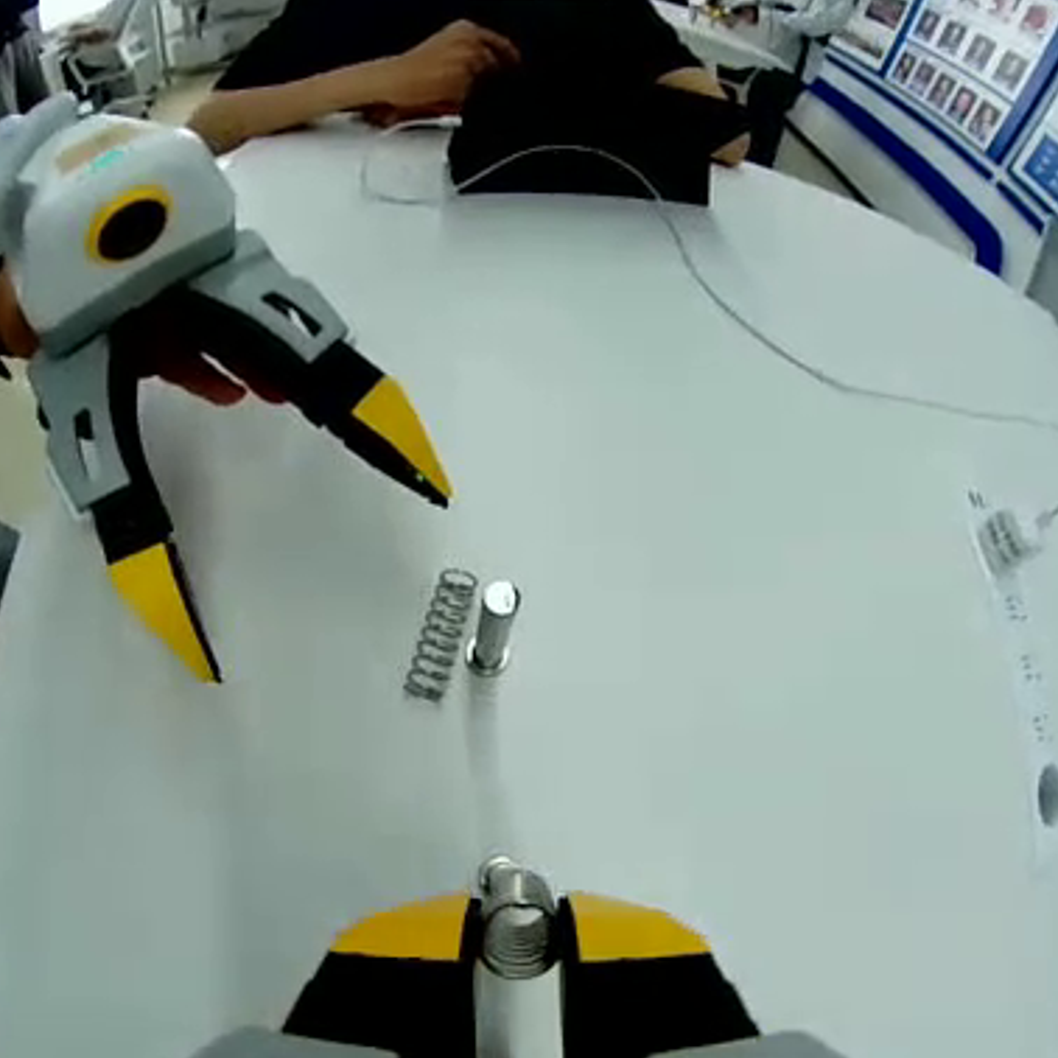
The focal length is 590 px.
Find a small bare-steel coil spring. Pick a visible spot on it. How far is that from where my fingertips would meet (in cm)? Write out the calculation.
Where the fingertips would meet: at (538, 888), depth ≈ 12.5 cm
Small bare-steel coil spring: at (449, 611), depth ≈ 23.4 cm
Forward = object depth − fingertip depth = 23.4 − 12.5 = 10.9 cm
Right of the fingertips ≈ -3.2 cm
Down from the fingertips ≈ -6.4 cm
Straight-line distance = √(forward² + right² + down²) = √(10.9² + (-3.2)² + (-6.4)²) = 13.0 cm
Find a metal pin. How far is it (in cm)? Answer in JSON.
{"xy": [488, 653], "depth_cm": 21.3}
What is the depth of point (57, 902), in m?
0.166
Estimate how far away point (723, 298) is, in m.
0.357
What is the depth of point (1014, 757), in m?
0.253
